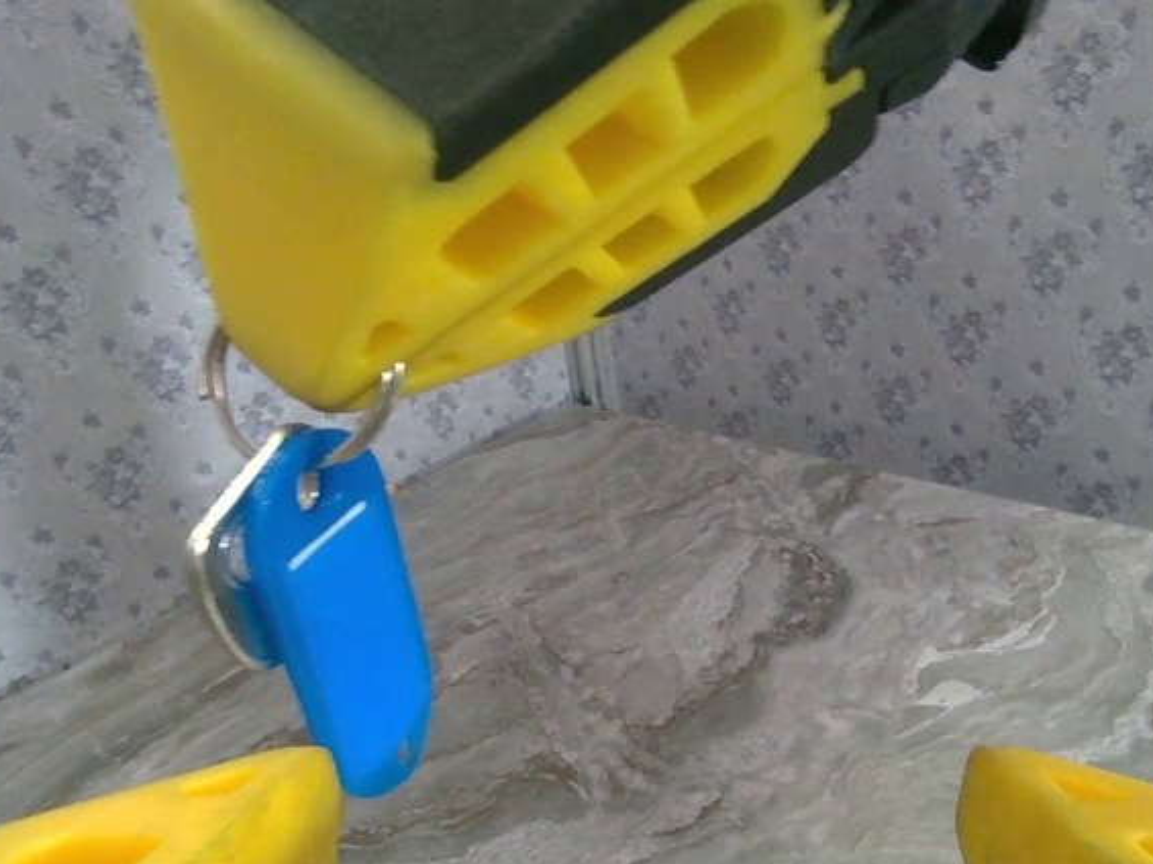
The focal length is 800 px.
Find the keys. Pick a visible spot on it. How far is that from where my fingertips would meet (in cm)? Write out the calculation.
Where the fingertips would meet: pixel (647, 793), depth ≈ 9.3 cm
Keys: pixel (341, 613), depth ≈ 8.2 cm
Ahead = object depth − fingertip depth = 8.2 − 9.3 = -1.1 cm
Right of the fingertips ≈ -3.1 cm
Down from the fingertips ≈ -2.3 cm
Total distance = √(ahead² + right² + down²) = √((-1.1)² + (-3.1)² + (-2.3)²) = 4.0 cm
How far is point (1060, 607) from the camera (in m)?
0.496
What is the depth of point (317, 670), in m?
0.081
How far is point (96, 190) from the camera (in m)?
0.537
